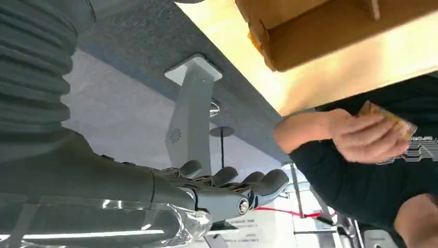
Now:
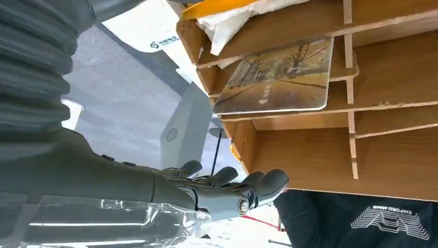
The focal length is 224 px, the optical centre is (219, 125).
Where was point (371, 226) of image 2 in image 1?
[396, 159]
